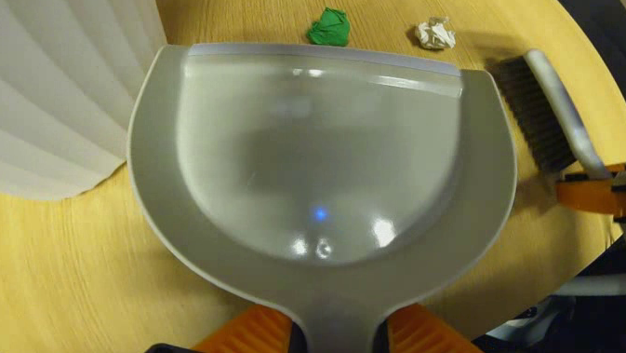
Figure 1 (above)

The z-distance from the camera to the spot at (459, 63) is 243 millimeters.
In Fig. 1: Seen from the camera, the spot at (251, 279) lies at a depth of 117 millimeters.
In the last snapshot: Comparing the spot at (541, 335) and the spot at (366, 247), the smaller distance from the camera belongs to the spot at (366, 247).
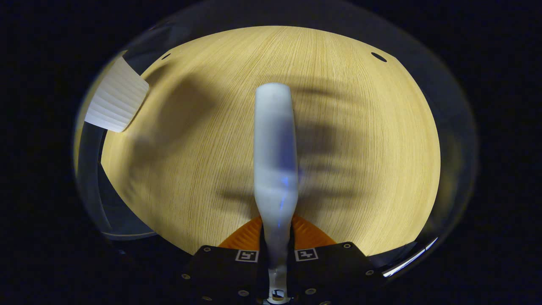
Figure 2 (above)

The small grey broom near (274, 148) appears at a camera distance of 99 millimeters.
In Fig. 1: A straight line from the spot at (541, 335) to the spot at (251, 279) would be 1569 millimeters long.
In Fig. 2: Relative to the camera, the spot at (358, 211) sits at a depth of 122 millimeters.
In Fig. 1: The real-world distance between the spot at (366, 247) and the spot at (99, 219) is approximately 168 millimeters.
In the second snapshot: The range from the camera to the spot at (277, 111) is 106 millimeters.
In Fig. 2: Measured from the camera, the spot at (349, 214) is 123 millimeters away.
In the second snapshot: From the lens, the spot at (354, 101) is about 141 millimeters away.
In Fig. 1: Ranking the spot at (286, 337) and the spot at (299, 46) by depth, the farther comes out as the spot at (299, 46).
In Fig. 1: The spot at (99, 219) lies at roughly 156 millimeters from the camera.
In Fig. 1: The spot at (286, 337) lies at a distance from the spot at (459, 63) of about 285 millimeters.
